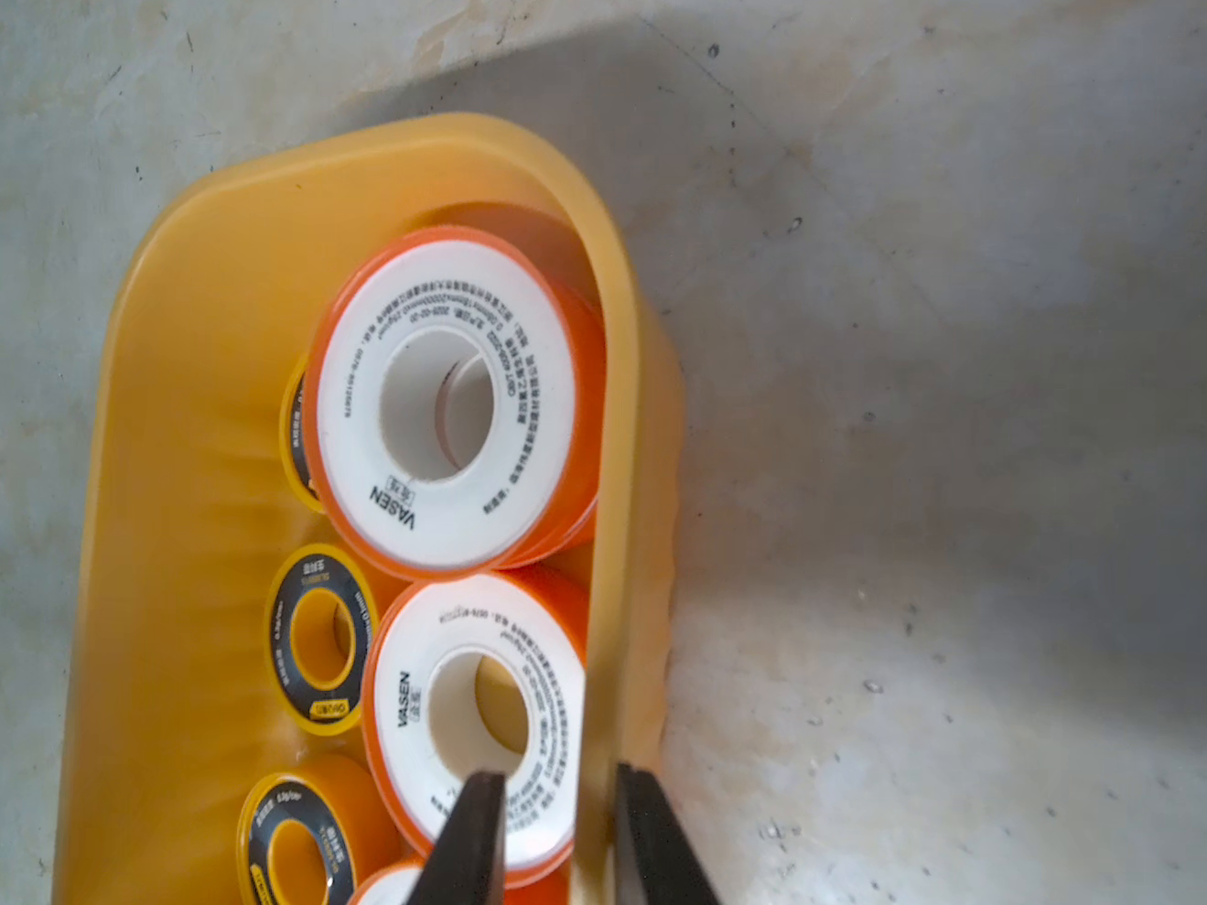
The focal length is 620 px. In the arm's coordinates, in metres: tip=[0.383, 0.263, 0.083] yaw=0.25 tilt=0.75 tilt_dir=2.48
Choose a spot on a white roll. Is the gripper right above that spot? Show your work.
White roll: at (509, 619)
Where the gripper would land: (674, 700)
Gap right in the image ≈ -0.026 m
Gap up in the image ≈ 0.021 m
Image right, in the arm's axes = (cos(yaw), sin(yaw)) = (cos(0.25), sin(0.25)) = (0.969, 0.247)
Image up, in the arm's axes = (-sin(yaw), cos(yaw)) = (-0.247, 0.969)
Move = gap right × image right + gap up × image up = -0.026 × (0.969, 0.247) + 0.021 × (-0.247, 0.969) = (-0.030, 0.014) m
New position = tip + move = (0.383, 0.263) + (-0.030, 0.014) = (0.353, 0.277) m
Length of the move = √((-0.030)² + 0.014²) = 0.033 m
Lined up (within 0.02 m)? 0.033 ≥ 0.02, so no
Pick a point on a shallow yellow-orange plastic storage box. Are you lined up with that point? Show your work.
Shallow yellow-orange plastic storage box: at (179, 727)
Where the gripper would land: (674, 700)
Gap right in the image ≈ -0.141 m
Gap up in the image ≈ -0.017 m
Image right, in the arm's axes = (cos(yaw), sin(yaw)) = (cos(0.25), sin(0.25)) = (0.969, 0.247)
Image up, in the arm's axes = (-sin(yaw), cos(yaw)) = (-0.247, 0.969)
Move = gap right × image right + gap up × image up = -0.141 × (0.969, 0.247) + (-0.017) × (-0.247, 0.969) = (-0.132, -0.051) m
New position = tip + move = (0.383, 0.263) + (-0.132, -0.051) = (0.251, 0.212) m
Length of the move = √((-0.132)² + (-0.051)²) = 0.142 m
Lined up (within 0.02 m)? 0.142 ≥ 0.02, so no
